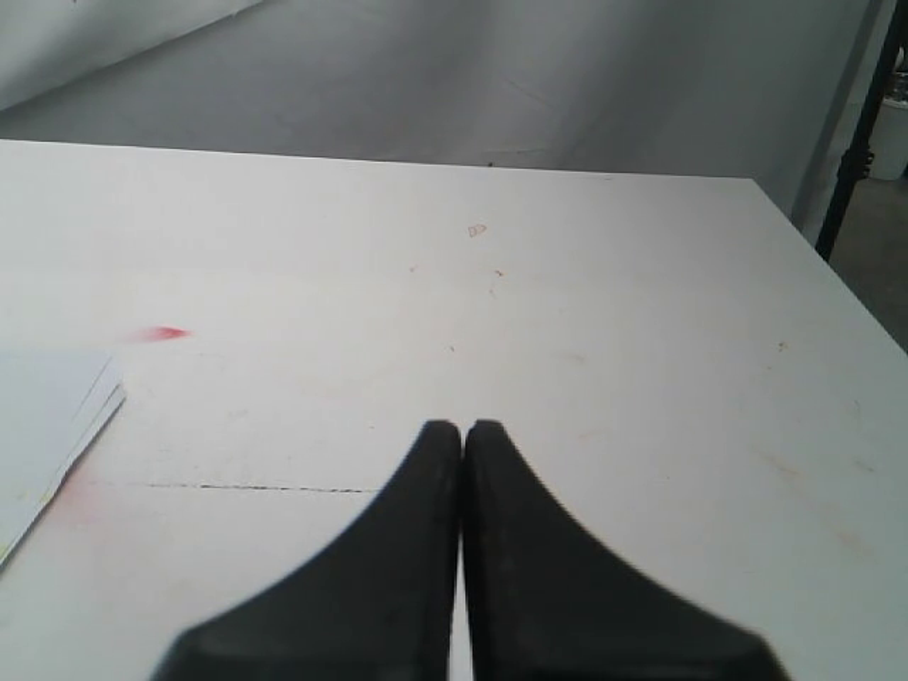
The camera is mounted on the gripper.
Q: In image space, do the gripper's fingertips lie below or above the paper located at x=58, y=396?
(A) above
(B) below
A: (B) below
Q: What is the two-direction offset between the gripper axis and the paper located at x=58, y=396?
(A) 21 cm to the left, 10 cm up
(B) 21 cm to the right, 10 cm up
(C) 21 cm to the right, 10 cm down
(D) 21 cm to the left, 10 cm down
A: (D) 21 cm to the left, 10 cm down
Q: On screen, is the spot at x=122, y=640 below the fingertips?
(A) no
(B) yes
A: (B) yes
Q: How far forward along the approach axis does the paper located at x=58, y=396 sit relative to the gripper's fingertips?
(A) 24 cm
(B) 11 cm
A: (A) 24 cm
